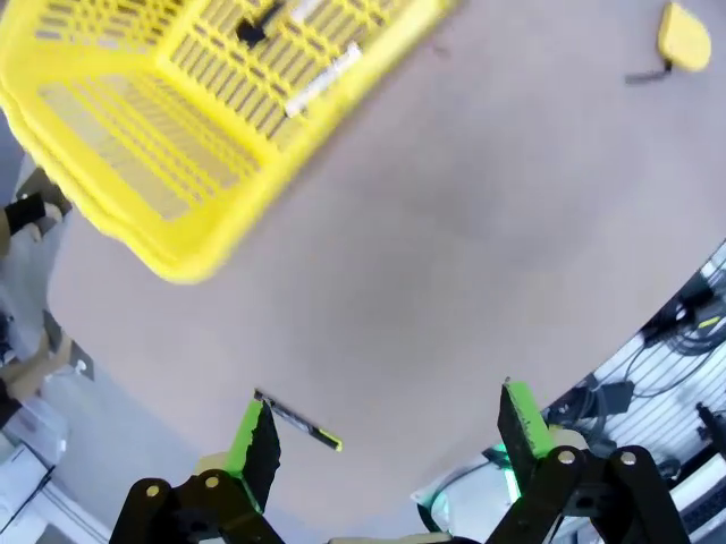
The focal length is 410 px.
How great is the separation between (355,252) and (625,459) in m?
0.332

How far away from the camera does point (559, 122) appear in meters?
0.322

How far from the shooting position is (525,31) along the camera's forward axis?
0.296 m

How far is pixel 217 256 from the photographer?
20.6 cm

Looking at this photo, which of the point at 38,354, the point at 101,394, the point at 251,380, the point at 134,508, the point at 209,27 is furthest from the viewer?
the point at 101,394

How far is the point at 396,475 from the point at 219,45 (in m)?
0.548

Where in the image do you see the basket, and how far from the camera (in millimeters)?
(171, 147), 281 millimeters

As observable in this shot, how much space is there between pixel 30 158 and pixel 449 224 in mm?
2018

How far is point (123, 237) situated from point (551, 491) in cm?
23.4

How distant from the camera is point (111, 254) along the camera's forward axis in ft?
1.461

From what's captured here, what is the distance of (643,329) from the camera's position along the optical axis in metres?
0.516

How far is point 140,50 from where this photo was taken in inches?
12.19

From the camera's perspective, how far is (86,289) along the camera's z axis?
0.474m

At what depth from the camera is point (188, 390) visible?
1.663ft

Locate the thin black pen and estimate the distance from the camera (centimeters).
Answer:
(296, 419), 48.9 centimeters

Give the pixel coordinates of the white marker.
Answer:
[322, 81]

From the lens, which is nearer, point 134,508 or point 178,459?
point 134,508

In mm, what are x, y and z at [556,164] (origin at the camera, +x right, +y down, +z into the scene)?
(178, -101, 336)

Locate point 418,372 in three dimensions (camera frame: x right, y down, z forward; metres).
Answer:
(0.062, 0.106, 0.437)

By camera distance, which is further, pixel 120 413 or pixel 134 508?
pixel 120 413
